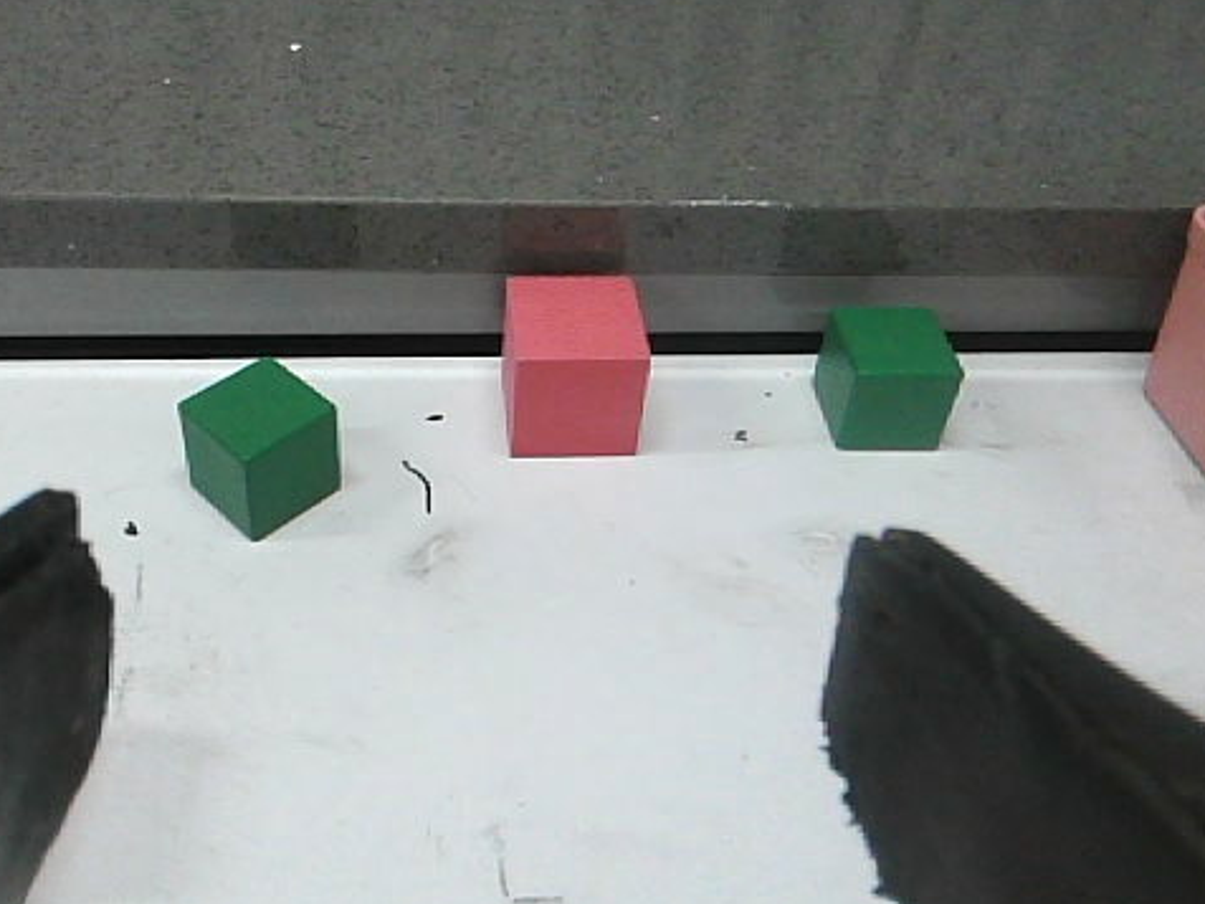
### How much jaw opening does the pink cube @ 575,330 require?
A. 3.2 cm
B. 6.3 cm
B

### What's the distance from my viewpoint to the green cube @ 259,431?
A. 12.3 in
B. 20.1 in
B

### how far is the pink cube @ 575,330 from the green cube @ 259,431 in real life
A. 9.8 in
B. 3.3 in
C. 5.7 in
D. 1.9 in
C

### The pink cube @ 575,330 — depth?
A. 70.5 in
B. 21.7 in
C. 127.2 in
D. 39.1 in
B

